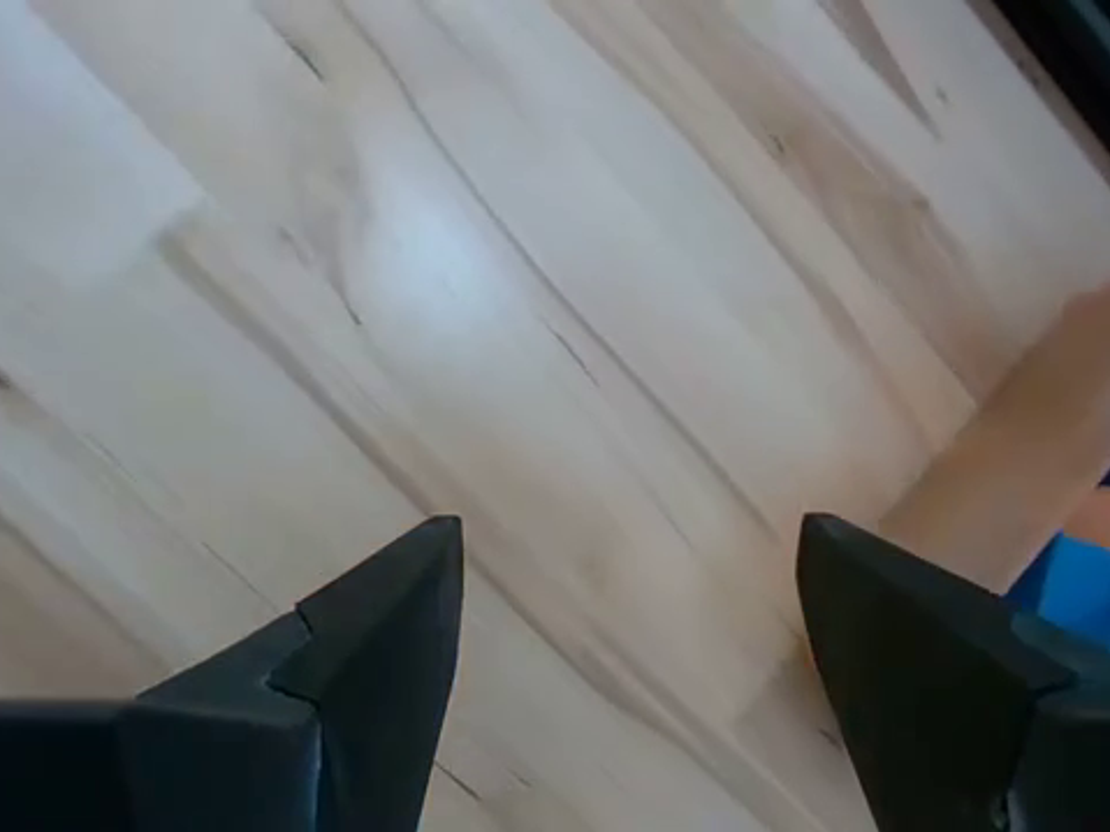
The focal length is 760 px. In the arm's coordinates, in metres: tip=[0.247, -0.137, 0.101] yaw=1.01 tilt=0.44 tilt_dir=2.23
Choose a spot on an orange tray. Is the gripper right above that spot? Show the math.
Orange tray: pixel (1067, 453)
Spot straight below the gripper: (529, 506)
Error right in the image ≈ 0.136 m
Error up in the image ≈ 0.015 m
Image right, in the arm's axes = (cos(yaw), sin(yaw)) = (cos(1.01), sin(1.01)) = (0.532, 0.847)
Image up, in the arm's axes = (-sin(yaw), cos(yaw)) = (-0.847, 0.532)
Move = error right × image right + error up × image up = 0.136 × (0.532, 0.847) + 0.015 × (-0.847, 0.532) = (0.060, 0.123) m
Goal = tip + move = (0.247, -0.137) + (0.060, 0.123) = (0.307, -0.014) m
Length of the move = √(0.060² + 0.123²) = 0.137 m
Lined up (within 0.02 m)? 0.137 ≥ 0.02, so no
